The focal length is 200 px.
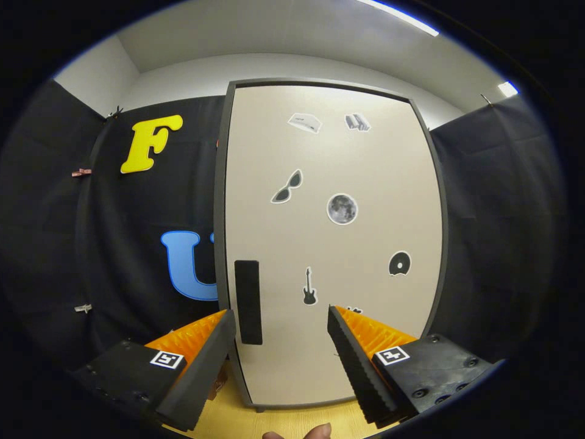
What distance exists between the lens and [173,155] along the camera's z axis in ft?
2.147

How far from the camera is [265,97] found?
0.920 feet

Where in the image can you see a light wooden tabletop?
(288, 421)

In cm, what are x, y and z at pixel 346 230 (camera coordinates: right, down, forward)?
(7.5, 1.7, 26.8)

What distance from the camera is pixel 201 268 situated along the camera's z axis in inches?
24.72

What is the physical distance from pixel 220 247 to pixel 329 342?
0.235 m

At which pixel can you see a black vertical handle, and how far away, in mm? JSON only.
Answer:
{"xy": [248, 302], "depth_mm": 231}

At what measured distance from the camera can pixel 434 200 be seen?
0.924 feet

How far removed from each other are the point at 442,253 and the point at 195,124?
3.119ft

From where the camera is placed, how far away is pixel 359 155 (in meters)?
0.279

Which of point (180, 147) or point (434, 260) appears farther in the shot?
point (180, 147)

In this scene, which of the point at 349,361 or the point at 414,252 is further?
the point at 414,252

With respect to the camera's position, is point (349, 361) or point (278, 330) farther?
point (278, 330)

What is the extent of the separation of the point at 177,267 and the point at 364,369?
28.35 inches

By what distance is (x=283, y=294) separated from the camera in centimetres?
25.4

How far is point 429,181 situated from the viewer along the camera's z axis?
0.284 m

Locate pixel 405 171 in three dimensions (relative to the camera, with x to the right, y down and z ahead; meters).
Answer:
(0.186, -0.092, 0.282)

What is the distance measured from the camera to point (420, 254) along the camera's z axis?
0.273 metres

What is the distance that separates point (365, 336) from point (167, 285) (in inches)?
29.31
